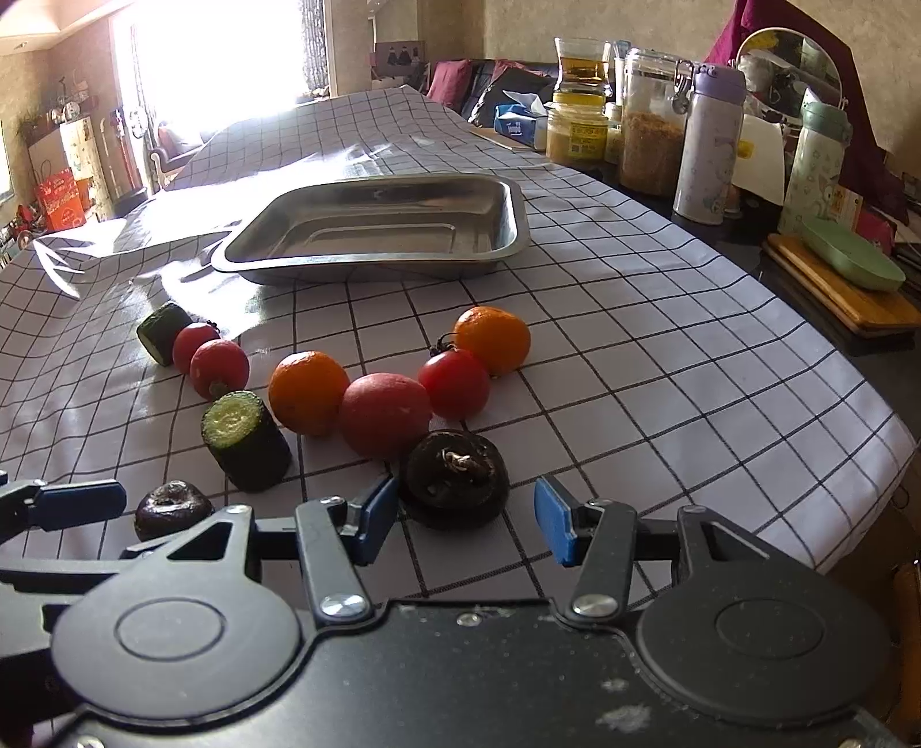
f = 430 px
Were this image turned on its side counterclockwise, would the orange at [308, 385] be shown below or above the white bottle at [714, 115]?
below
If a flashlight at the orange at [308, 385] were aimed straight at the white bottle at [714, 115], which way across the photo would its beam point, right or left?
right
Using a depth slice that isolates whichever of the red fruit at [385, 411] and the white bottle at [714, 115] is nearer, would the slice contain the white bottle at [714, 115]?
no
